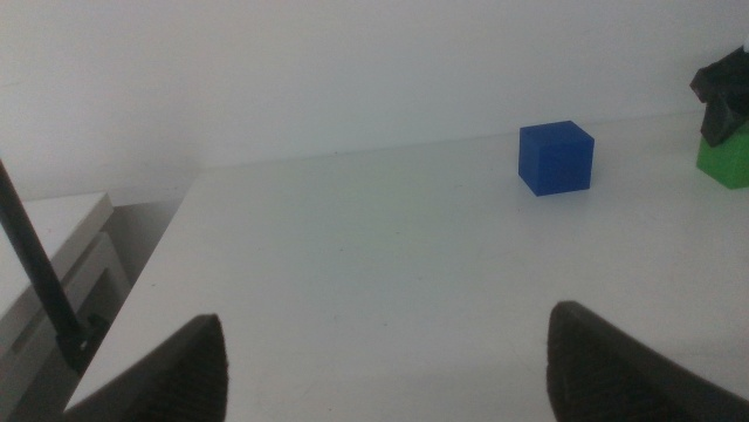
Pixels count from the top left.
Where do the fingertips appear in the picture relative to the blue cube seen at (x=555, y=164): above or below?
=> Below
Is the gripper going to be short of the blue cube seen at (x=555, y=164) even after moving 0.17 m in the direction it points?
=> Yes
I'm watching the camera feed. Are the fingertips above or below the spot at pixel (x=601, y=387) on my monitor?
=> Above
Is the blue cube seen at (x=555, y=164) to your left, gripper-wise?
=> No
